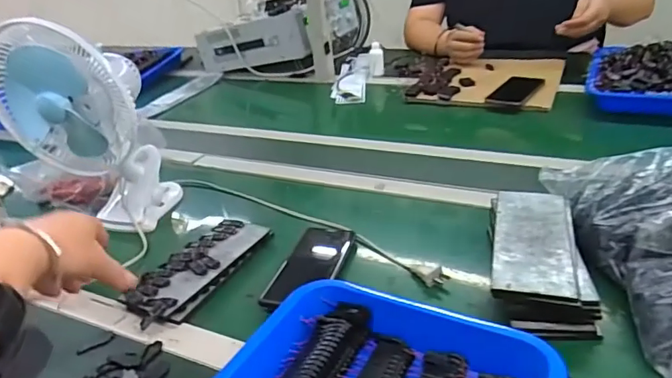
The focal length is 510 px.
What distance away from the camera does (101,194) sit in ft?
2.70

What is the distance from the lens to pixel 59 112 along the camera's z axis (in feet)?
2.18

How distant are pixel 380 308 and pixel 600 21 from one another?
1056 mm

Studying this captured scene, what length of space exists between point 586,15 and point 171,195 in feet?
3.29

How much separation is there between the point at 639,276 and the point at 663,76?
0.67 meters

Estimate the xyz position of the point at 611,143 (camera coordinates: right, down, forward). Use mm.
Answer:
(771, -127, 1426)

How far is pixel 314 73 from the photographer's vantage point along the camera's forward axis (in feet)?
4.72

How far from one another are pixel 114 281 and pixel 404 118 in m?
1.21

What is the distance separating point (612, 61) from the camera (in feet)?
3.63

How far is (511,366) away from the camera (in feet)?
1.48

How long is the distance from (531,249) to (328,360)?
0.848 feet

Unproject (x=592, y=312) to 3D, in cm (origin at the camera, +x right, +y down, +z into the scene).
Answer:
(25.3, 12.2, 50.2)

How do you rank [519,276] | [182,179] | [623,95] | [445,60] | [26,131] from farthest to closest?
[445,60], [623,95], [182,179], [26,131], [519,276]

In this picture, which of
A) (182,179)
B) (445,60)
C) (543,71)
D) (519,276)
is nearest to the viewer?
(519,276)

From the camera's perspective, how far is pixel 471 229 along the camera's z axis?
0.69m

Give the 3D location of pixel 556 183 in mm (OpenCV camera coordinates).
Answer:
(289, -7, 669)

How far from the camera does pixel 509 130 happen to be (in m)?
1.58

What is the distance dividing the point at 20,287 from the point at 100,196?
525 millimetres

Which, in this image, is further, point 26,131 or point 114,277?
point 26,131

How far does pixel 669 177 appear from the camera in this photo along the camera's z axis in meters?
0.59

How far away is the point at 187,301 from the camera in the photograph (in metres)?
0.59

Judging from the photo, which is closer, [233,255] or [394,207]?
[233,255]

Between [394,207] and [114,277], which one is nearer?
[114,277]
